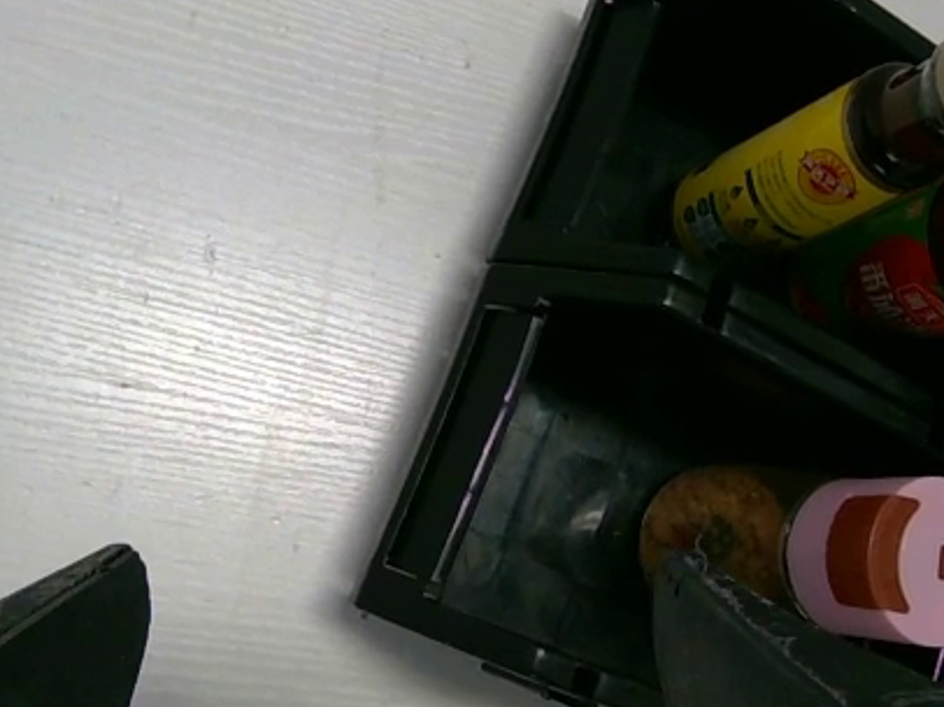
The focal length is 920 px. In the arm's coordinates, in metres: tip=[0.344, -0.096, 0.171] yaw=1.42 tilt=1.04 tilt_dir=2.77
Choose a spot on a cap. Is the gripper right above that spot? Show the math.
Cap: at (894, 556)
Going straight down, the gripper lands at: (247, 569)
Error right in the image ≈ 0.153 m
Error up in the image ≈ 0.003 m
Image right, in the arm's axes = (cos(yaw), sin(yaw)) = (cos(1.42), sin(1.42)) = (0.150, 0.989)
Image up, in the arm's axes = (-sin(yaw), cos(yaw)) = (-0.989, 0.150)
Move = error right × image right + error up × image up = 0.153 × (0.150, 0.989) + 0.003 × (-0.989, 0.150) = (0.020, 0.152) m
Target = tip + move = (0.344, -0.096) + (0.020, 0.152) = (0.364, 0.056) m
Distance to move = √(0.020² + 0.152²) = 0.153 m
Lined up (within 0.02 m)? 0.153 ≥ 0.02, so no
